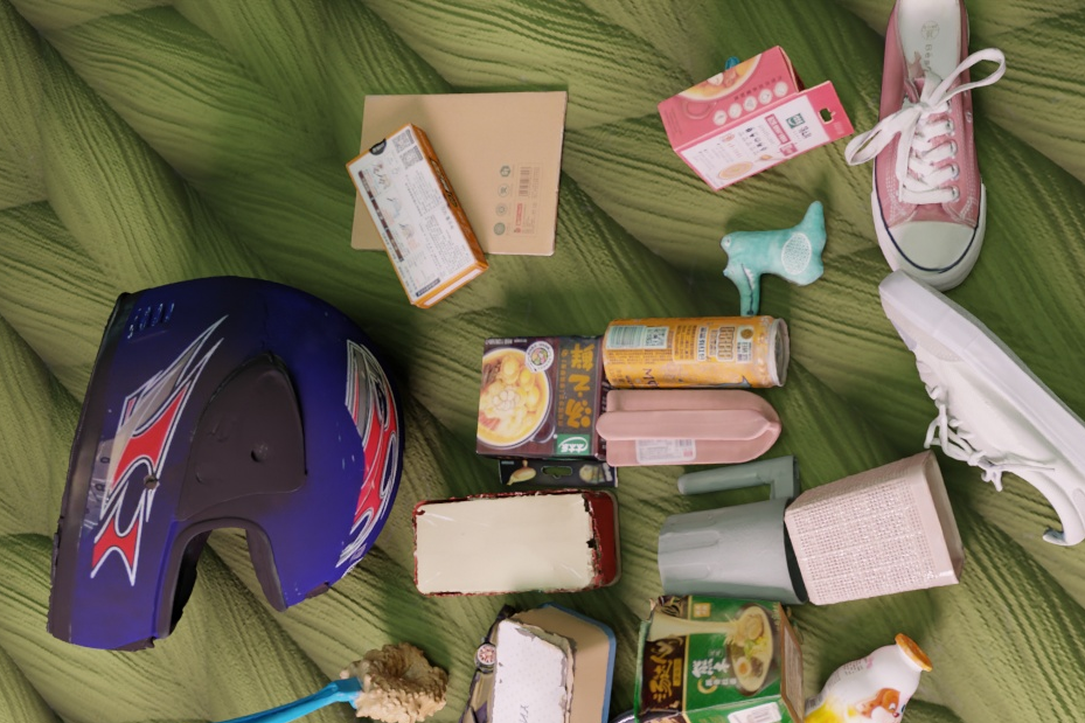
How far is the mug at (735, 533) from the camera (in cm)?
85.5
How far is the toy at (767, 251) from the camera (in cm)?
87.7
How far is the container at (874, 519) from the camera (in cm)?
80.8
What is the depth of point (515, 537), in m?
0.86
